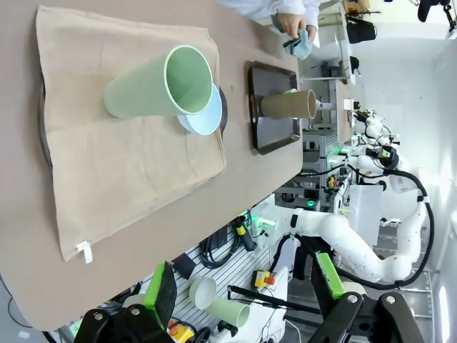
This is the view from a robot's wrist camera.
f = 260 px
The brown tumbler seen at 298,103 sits 709 millimeters from the camera.
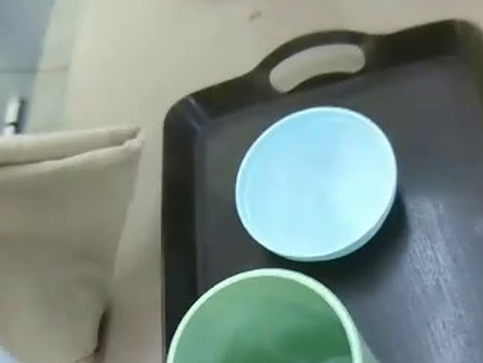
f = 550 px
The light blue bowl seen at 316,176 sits 368 millimeters from the camera.
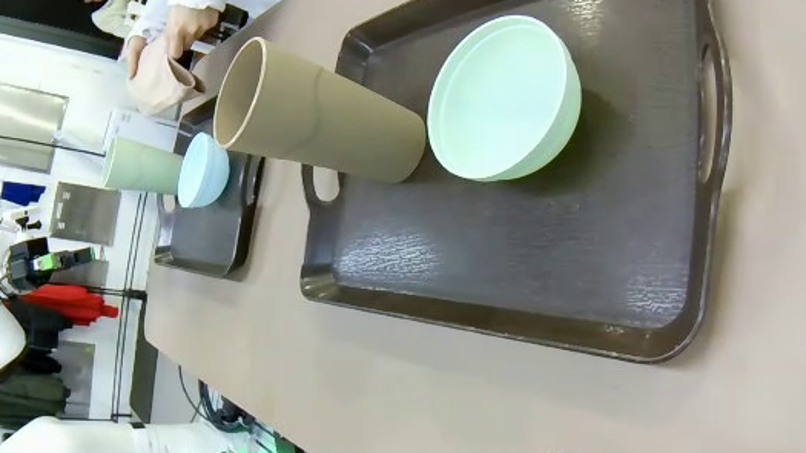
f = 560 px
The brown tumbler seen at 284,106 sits 362 millimeters from the camera.
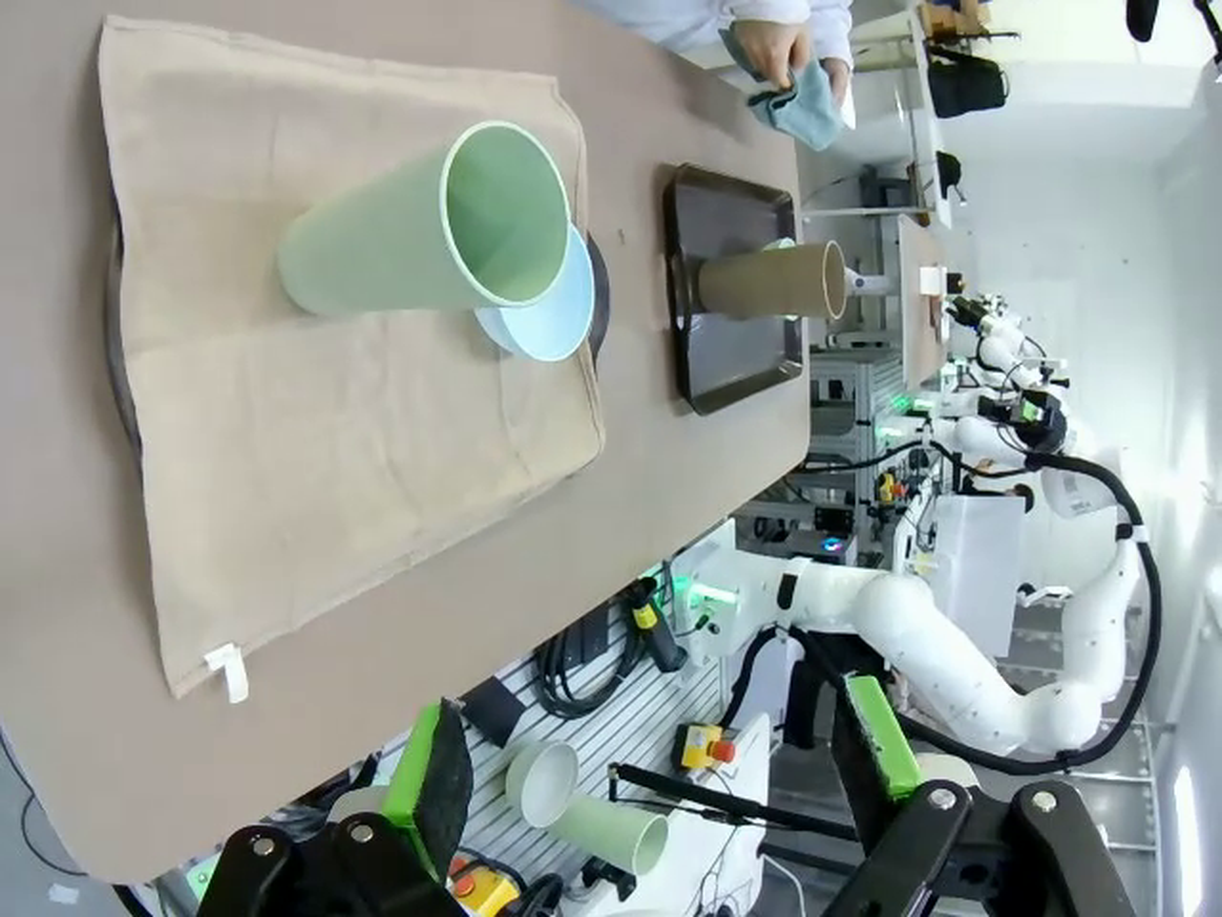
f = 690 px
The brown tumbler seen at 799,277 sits 710 millimeters from the camera.
